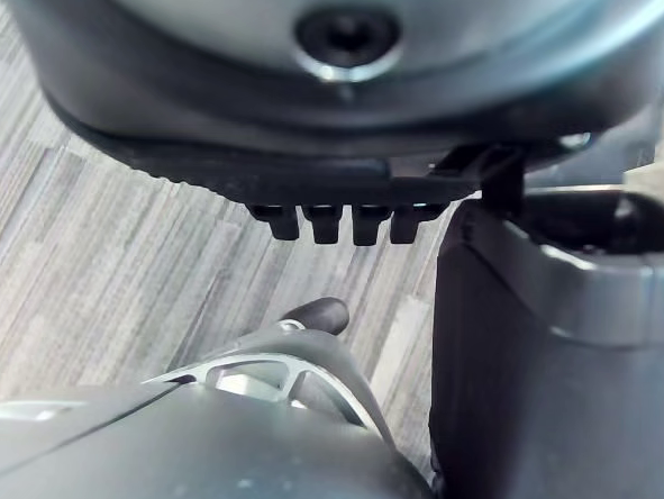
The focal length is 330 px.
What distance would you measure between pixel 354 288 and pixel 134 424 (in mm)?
471

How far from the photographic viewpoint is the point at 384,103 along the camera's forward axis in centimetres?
4.7

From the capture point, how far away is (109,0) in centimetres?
4.1

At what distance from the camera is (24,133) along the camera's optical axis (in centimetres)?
54.8

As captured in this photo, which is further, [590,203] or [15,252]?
[15,252]

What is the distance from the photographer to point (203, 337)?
20.98 inches

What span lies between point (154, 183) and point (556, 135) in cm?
58.9

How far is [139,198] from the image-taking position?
21.31 inches

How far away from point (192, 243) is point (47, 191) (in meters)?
0.237

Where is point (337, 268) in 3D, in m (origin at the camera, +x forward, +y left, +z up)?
(0.540, -0.009, -0.031)

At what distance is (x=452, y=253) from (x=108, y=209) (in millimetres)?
606

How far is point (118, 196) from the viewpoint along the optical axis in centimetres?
54.2

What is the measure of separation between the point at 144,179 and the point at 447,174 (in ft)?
1.904

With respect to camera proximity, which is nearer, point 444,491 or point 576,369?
point 576,369

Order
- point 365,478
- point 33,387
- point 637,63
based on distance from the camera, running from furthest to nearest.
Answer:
point 33,387, point 365,478, point 637,63

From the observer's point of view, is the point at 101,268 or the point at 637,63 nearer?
the point at 637,63

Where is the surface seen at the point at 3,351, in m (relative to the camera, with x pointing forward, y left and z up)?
(0.529, 0.513, -0.159)

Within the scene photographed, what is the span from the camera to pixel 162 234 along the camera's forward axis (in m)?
0.539

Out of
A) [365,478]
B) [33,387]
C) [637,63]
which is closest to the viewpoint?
[637,63]

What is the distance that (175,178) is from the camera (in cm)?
7.4

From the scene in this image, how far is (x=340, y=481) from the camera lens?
0.195ft

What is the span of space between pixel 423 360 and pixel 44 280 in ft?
2.008

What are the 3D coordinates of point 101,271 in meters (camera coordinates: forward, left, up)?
(0.536, 0.358, -0.035)
